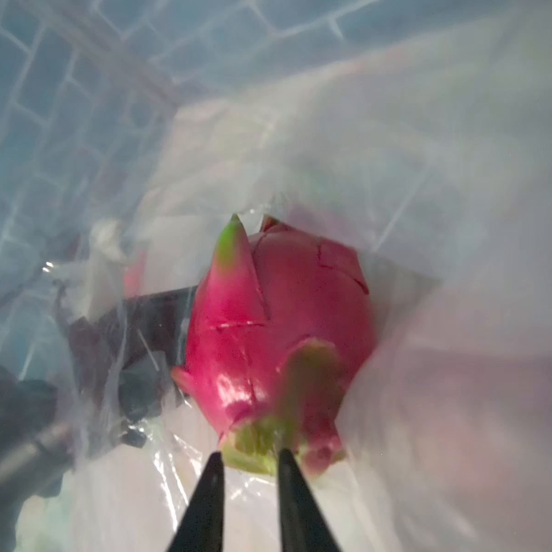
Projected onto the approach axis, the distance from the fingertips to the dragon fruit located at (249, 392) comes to 2.1 cm.
